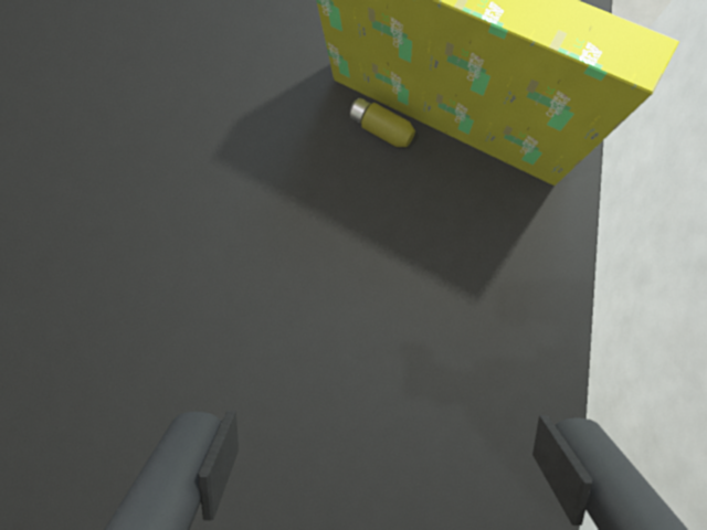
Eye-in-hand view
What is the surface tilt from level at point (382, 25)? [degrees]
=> around 90°
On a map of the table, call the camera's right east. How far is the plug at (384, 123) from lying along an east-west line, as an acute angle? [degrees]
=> around 33°
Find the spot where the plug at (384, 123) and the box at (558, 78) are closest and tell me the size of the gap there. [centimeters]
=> around 0.8 cm
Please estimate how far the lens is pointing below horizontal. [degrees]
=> around 79°
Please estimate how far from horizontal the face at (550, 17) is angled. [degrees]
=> around 0°
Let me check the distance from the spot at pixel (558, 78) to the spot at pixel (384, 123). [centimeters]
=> around 12.7 cm
